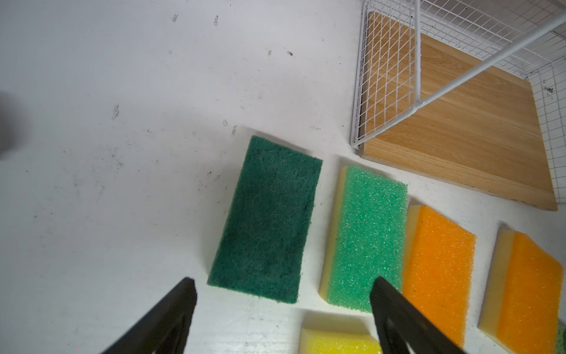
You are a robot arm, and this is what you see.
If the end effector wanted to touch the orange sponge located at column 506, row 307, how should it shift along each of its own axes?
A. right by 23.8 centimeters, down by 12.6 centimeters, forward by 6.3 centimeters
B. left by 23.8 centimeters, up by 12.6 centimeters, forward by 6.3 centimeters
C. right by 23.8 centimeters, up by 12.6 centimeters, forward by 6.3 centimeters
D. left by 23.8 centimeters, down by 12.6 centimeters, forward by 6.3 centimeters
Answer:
A
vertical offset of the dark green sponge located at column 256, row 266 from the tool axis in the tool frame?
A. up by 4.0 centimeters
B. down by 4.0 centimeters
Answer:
B
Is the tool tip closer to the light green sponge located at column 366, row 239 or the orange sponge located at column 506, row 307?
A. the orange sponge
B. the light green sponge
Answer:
B
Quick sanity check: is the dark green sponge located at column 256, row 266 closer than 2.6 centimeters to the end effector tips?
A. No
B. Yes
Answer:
A
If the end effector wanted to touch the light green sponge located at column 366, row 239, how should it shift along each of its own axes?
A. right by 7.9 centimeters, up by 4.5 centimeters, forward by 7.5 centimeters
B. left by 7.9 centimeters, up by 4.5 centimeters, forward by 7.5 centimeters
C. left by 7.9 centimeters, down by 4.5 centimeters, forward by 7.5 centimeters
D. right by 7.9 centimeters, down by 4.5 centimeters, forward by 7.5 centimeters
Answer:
D
